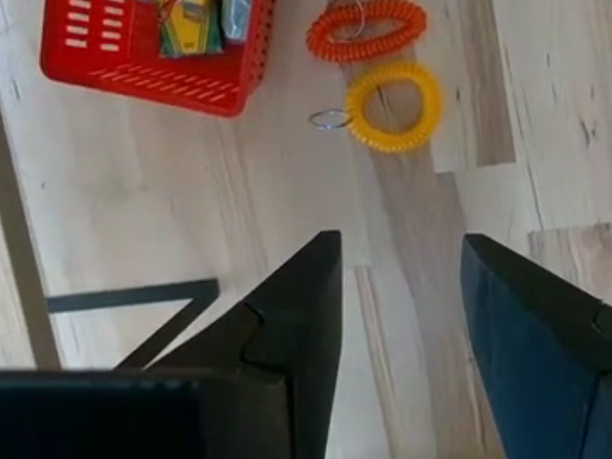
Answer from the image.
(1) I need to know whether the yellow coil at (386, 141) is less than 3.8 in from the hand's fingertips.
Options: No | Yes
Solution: No
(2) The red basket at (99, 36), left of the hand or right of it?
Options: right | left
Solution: left
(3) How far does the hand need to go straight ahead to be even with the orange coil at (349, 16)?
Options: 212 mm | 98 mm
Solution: 212 mm
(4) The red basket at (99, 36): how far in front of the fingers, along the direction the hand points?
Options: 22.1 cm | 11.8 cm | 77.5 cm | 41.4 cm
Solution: 22.1 cm
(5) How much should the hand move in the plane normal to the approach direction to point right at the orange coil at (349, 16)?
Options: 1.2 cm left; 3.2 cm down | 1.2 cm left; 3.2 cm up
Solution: 1.2 cm left; 3.2 cm up
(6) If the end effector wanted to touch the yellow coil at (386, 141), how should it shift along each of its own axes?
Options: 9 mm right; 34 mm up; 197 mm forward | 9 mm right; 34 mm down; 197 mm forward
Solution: 9 mm right; 34 mm down; 197 mm forward
